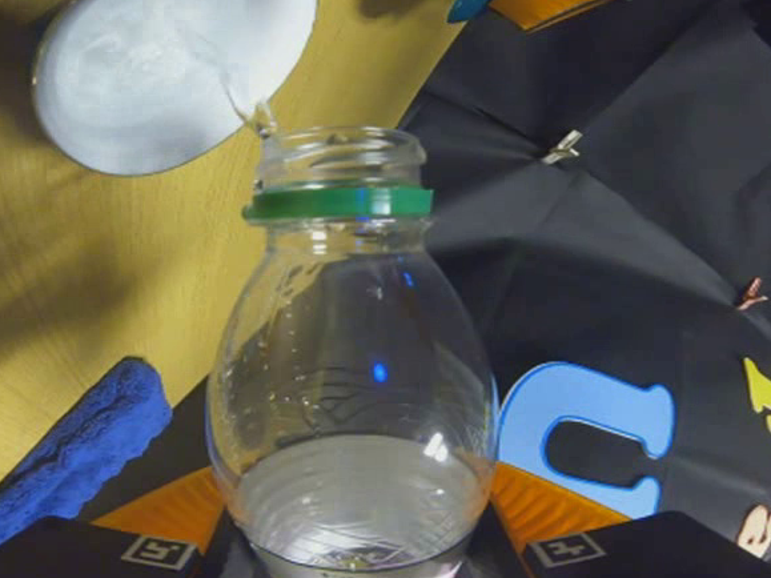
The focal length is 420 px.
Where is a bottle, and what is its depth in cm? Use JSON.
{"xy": [349, 392], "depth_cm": 7.6}
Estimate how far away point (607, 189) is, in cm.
60.8
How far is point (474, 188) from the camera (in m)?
0.646
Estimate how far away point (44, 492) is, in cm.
26.5
